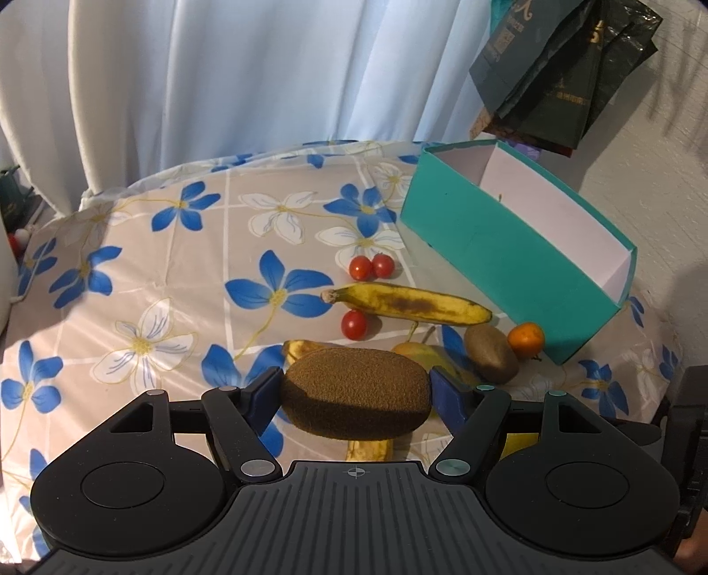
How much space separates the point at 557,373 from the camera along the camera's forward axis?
318 millimetres

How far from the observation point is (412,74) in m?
0.523

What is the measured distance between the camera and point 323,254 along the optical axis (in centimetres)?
37.4

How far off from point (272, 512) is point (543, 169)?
544 millimetres

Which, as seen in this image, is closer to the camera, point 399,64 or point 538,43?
point 538,43

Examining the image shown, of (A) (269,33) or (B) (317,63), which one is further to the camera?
(B) (317,63)

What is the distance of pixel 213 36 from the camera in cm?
33.1

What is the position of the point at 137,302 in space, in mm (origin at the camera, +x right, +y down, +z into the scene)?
(-222, 11, 288)

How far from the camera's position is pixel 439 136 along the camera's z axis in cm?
68.6

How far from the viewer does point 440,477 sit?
6.0 cm

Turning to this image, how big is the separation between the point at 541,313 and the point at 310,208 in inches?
12.33

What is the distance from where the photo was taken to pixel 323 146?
0.533 m

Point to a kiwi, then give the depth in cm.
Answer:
[356,394], 12.7 cm

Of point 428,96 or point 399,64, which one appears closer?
point 399,64

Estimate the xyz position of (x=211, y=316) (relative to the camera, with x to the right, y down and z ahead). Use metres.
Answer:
(-0.137, 0.023, 0.297)

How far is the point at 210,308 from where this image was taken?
0.992ft

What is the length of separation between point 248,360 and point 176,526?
245 millimetres

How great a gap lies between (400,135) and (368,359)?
2.033 feet
